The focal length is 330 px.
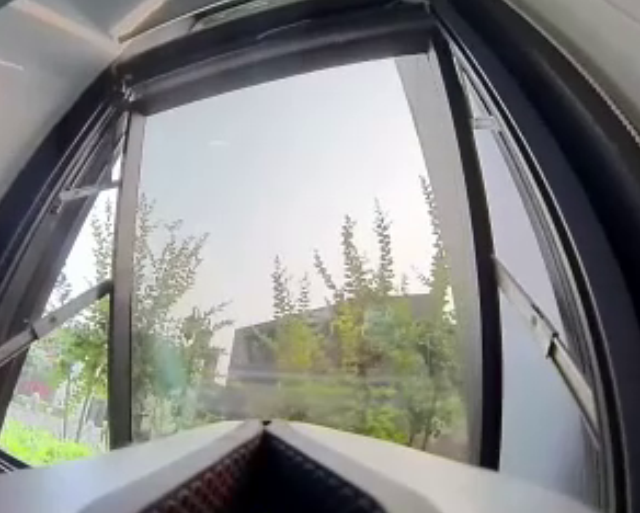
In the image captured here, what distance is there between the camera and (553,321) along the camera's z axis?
0.307 metres

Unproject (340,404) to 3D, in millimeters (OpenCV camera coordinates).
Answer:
(38, 236, 513)

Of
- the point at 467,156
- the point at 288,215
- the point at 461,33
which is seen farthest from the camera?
the point at 288,215

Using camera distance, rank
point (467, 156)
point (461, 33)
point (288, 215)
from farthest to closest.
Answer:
point (288, 215) → point (467, 156) → point (461, 33)

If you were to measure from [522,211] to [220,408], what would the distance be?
0.558 m

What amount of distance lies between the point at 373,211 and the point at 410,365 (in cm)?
25.3

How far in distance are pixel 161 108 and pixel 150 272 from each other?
38.9 cm

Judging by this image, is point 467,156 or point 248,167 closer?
point 467,156

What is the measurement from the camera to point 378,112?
58.7cm

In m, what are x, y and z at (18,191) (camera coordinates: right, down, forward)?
(-0.476, -0.108, 0.399)

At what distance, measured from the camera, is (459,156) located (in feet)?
1.646

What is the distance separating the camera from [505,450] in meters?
0.401

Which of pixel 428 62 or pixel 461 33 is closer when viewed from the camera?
pixel 461 33

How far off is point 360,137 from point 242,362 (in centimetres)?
45.1

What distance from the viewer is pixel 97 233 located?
1.893 feet

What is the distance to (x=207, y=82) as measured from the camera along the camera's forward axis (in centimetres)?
63.1

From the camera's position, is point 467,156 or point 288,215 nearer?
point 467,156

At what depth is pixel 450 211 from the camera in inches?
20.55

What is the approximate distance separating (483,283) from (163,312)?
21.67 inches

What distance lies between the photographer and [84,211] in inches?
21.62

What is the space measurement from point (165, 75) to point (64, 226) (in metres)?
0.378

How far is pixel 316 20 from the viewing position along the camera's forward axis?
1.763ft

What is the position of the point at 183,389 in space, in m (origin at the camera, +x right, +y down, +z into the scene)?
(-0.249, 0.249, 0.560)
